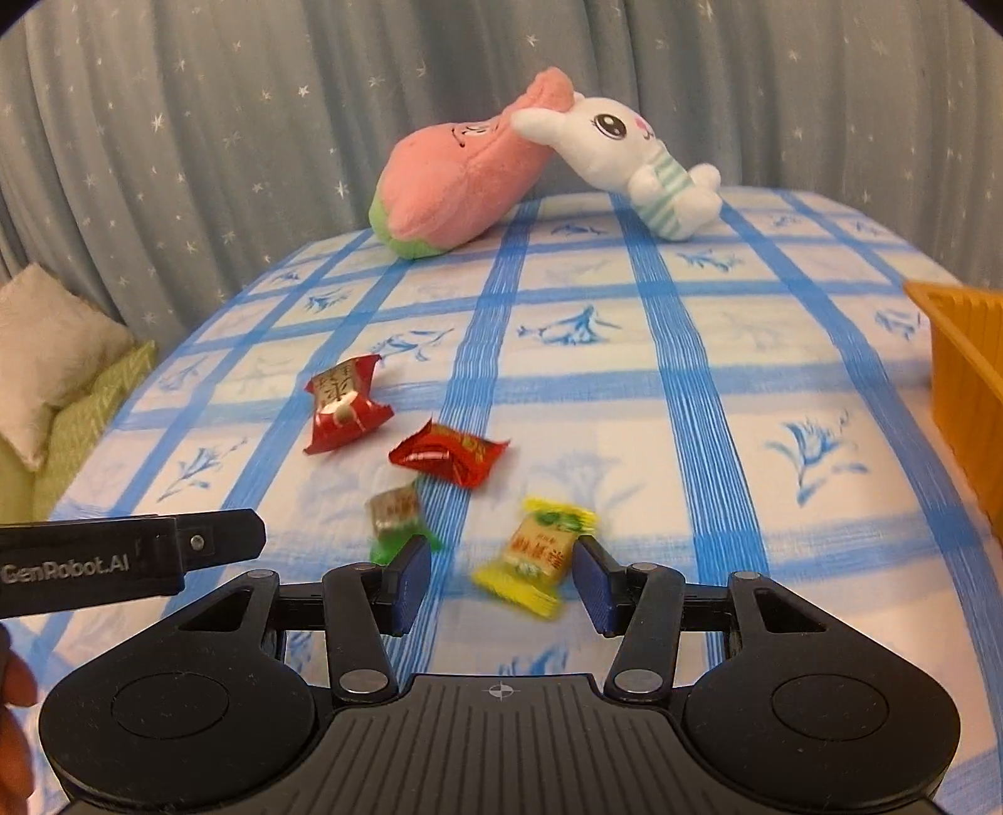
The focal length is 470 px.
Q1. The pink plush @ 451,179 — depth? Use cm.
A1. 36.5 cm

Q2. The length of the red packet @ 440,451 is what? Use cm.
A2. 4.2 cm

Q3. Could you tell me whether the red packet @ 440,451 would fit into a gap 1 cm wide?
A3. nope

